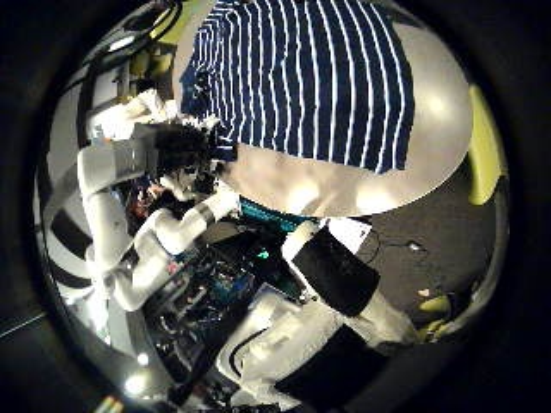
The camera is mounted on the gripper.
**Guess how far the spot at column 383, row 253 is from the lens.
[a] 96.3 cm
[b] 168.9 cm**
a

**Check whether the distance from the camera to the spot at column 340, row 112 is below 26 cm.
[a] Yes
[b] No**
a

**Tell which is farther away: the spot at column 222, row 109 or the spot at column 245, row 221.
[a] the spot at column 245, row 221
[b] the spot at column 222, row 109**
a

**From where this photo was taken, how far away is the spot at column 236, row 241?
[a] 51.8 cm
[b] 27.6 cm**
a

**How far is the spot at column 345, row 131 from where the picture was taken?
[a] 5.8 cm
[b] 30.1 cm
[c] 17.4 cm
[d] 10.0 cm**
c

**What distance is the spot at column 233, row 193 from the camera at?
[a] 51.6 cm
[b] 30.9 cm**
a

